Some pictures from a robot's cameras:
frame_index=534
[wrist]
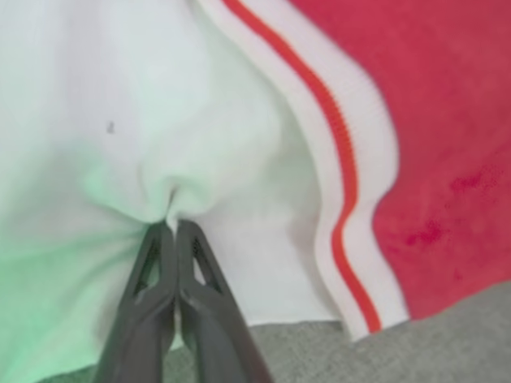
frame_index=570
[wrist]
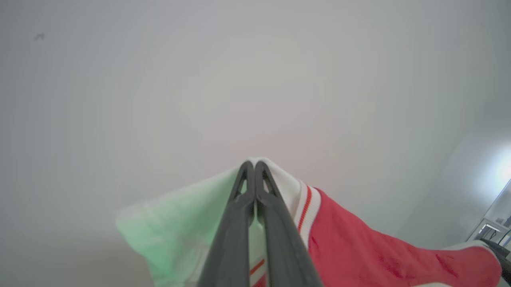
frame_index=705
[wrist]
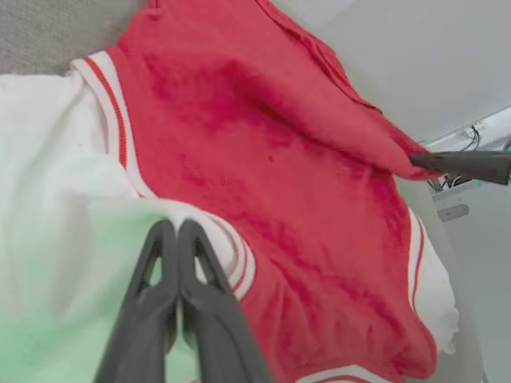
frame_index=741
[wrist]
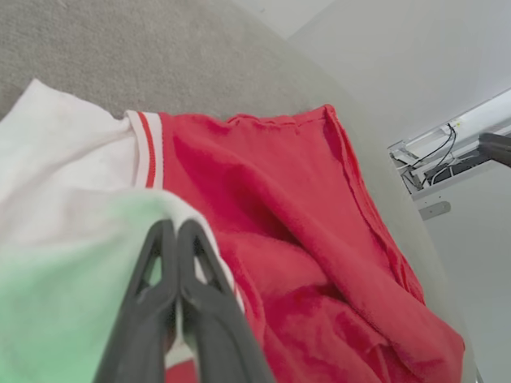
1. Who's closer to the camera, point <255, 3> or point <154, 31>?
point <154, 31>
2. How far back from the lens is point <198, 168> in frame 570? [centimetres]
26.8
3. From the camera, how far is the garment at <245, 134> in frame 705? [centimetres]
24.2
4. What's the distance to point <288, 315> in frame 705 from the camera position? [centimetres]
21.4
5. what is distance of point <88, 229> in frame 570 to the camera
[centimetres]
24.1
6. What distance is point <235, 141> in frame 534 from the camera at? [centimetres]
9.3
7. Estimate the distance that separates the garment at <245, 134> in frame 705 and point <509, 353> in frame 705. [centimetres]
141.6
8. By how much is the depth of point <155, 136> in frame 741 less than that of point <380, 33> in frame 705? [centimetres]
73.3
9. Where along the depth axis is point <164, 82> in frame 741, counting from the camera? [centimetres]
22.4
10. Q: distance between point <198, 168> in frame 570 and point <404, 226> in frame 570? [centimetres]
51.6
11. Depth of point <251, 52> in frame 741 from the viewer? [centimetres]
33.9
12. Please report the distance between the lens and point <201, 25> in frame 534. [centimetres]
9.3
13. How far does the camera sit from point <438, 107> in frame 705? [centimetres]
135.4
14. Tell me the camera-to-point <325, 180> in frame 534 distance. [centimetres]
10.1
